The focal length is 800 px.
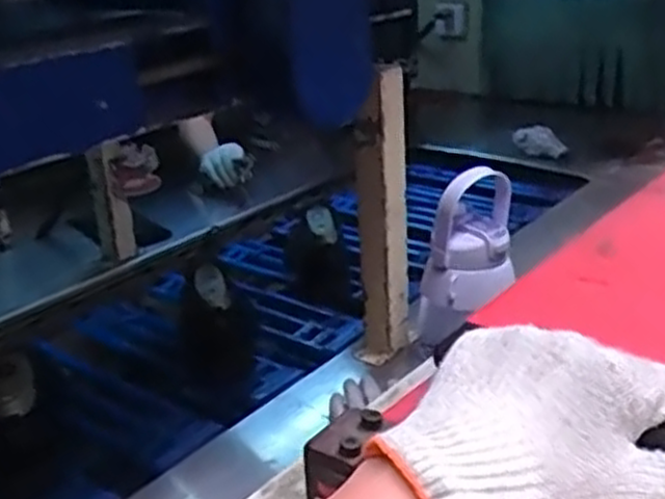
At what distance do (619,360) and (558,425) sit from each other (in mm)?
41

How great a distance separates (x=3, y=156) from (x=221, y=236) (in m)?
0.659

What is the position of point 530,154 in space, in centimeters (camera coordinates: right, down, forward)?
(39.4, -19.0, 161.1)

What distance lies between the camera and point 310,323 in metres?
1.066

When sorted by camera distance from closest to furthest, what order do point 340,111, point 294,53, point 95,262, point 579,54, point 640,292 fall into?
point 640,292 → point 294,53 → point 340,111 → point 95,262 → point 579,54

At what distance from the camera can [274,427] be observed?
0.864m

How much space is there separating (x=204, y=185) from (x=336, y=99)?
61.5 centimetres

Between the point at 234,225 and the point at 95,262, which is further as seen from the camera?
the point at 234,225

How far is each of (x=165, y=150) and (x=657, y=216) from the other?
79.5cm

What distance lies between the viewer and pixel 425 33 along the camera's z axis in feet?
7.167

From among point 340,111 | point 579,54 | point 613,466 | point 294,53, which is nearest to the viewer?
point 613,466

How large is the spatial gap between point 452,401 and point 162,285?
96.9cm

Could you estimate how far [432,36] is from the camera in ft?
7.108

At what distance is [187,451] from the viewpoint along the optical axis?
2.717ft

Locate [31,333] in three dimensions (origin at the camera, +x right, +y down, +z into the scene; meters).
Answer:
(-0.418, 0.116, 1.107)

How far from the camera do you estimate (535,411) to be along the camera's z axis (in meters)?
0.316

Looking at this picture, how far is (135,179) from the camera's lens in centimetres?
118.2

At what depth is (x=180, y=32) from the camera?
641mm

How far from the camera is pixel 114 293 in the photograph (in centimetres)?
123.8

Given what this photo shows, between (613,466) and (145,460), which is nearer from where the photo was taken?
(613,466)

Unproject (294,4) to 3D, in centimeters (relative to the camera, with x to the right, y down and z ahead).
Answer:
(-3.5, -22.5, 73.9)

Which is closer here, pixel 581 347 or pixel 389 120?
pixel 581 347
